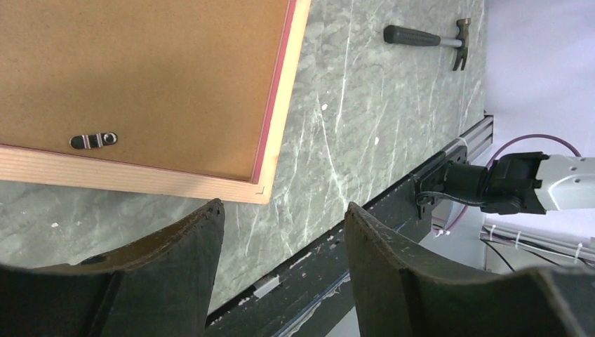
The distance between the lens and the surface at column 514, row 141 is 69 cm.
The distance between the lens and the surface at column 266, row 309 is 29 cm.
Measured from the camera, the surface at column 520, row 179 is 42 cm away.
